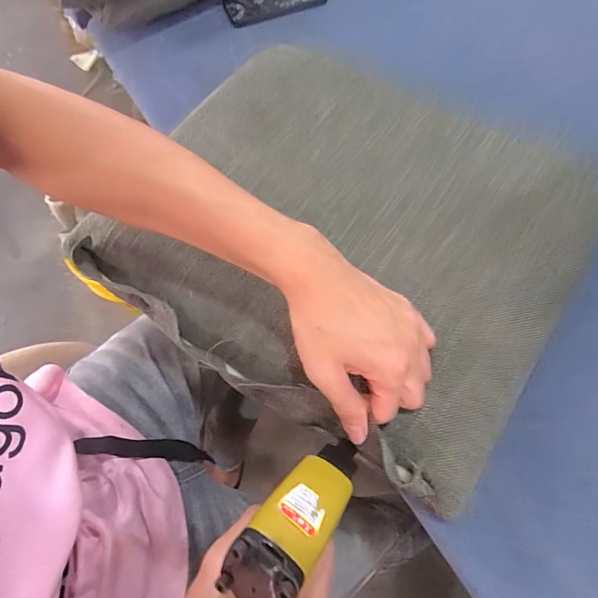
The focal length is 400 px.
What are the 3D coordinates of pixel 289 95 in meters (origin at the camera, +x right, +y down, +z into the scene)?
(-0.010, -0.226, 0.446)

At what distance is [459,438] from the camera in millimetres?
301

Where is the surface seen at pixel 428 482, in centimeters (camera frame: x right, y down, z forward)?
(9.9, 14.0, 30.2)

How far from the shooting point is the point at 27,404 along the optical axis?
0.30 meters

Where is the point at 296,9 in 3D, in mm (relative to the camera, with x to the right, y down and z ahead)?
(-4, -460, 640)

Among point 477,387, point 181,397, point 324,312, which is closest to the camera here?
point 324,312

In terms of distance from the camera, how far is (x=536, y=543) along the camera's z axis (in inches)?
12.15

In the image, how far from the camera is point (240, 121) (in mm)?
436

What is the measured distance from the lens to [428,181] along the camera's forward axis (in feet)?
1.29

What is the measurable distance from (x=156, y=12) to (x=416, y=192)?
1.822 ft

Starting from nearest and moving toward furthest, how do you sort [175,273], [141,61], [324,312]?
[324,312] < [175,273] < [141,61]

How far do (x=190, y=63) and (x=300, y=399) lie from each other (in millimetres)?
547

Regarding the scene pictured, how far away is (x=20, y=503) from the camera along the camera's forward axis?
0.926ft

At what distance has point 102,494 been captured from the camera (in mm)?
368

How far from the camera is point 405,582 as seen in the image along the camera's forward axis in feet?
3.00

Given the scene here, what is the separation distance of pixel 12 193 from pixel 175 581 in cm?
154.1

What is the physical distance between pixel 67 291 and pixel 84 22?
2.879 ft

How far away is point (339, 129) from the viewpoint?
16.76 inches

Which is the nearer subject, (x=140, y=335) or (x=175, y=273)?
(x=175, y=273)

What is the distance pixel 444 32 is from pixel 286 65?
0.44 meters

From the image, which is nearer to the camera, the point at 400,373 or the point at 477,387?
the point at 400,373

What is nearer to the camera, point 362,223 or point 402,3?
point 362,223

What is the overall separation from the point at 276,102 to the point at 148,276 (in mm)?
236
